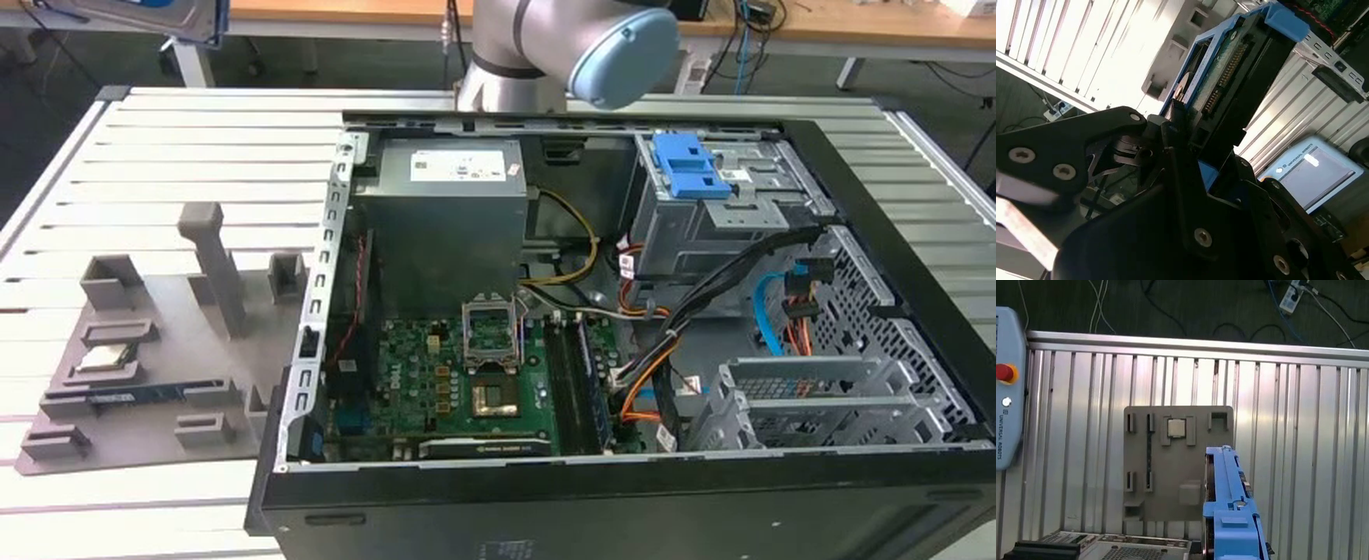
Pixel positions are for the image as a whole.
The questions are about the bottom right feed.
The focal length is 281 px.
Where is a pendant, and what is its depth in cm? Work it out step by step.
Position in the image: (1004, 388)
Edges: (1006, 307), (1006, 468)
Apparent size = 468 − 307 = 161 px
True size ≈ 29.3 cm
Distance = focal length × true size ÷ apparent size = 281 × 29.3 ÷ 161 = 51.1 cm
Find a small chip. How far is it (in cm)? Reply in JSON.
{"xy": [1175, 427], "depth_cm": 52.3}
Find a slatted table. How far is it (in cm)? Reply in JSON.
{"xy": [1324, 451], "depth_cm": 54.3}
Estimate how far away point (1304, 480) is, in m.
0.542
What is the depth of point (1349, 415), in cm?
54.5
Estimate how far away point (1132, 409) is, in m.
0.521
